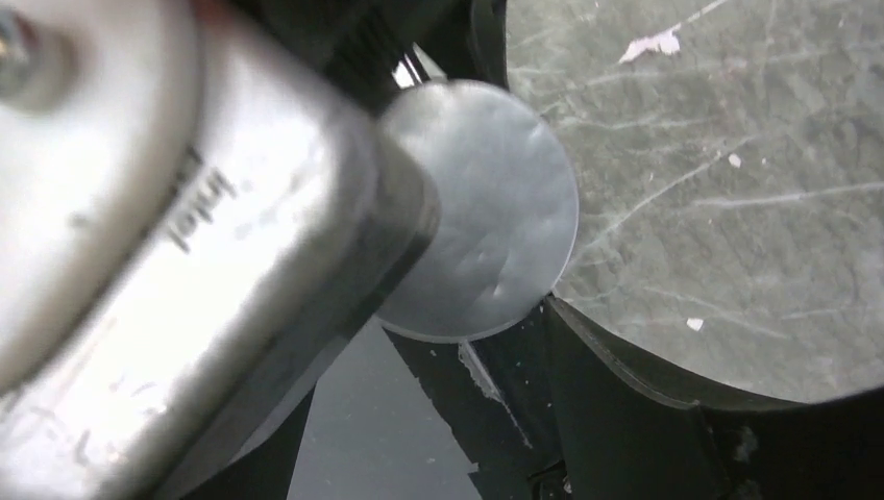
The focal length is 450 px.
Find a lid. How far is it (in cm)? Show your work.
Pixel: (489, 208)
Endpoints: (476, 338), (482, 82)
Size in the image = sqrt((482 - 476)**2 + (338 - 82)**2) = 256 px
True size ~ 8.1 cm
Depth = focal length * true size / size in the image = 450 * 8.1 / 256 = 14.2 cm
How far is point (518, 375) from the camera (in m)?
0.332
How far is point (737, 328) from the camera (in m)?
0.291
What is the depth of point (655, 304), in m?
0.298
